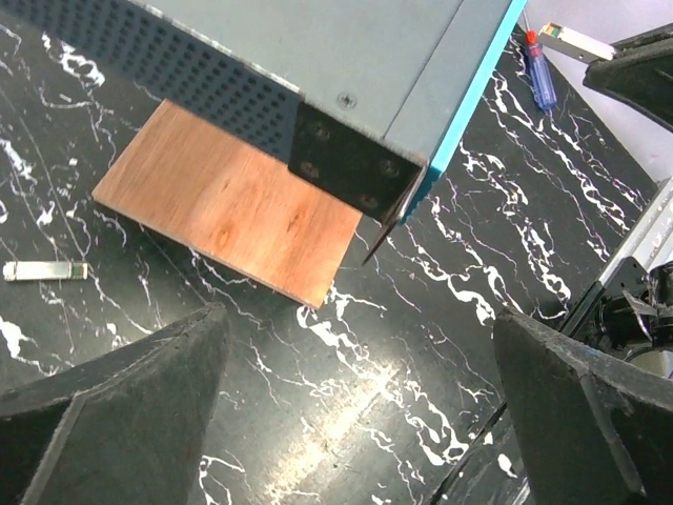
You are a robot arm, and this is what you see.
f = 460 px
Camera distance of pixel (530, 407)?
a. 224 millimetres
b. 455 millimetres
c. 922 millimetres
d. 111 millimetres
d
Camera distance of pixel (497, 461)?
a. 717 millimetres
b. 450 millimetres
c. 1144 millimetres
b
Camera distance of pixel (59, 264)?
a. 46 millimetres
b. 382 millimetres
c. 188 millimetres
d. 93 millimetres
b
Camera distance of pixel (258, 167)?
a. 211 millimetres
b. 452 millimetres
b
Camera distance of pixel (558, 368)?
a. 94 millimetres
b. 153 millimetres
a
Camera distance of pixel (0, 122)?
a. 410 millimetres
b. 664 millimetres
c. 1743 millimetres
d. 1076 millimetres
a
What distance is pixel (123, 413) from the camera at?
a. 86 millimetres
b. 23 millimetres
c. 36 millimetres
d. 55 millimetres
a
